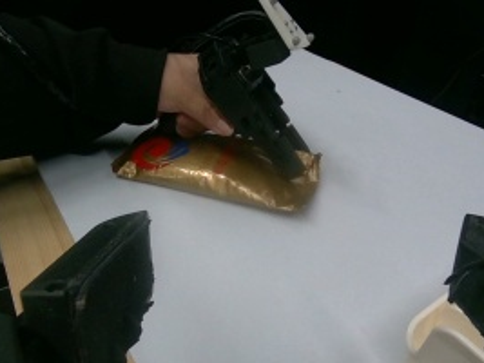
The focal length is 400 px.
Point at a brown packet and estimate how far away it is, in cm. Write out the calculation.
Position in the image: (211, 166)
Opposite edges: (127, 147), (315, 186)
Apparent size = √((315 − 127)² + (186 − 147)²) = 192 px
Real size ≈ 20.0 cm
Depth = focal length × real size / apparent size = 400 × 20.0 / 192 = 41.7 cm
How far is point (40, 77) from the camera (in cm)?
34.1
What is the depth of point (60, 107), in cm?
36.7
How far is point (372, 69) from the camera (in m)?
1.514
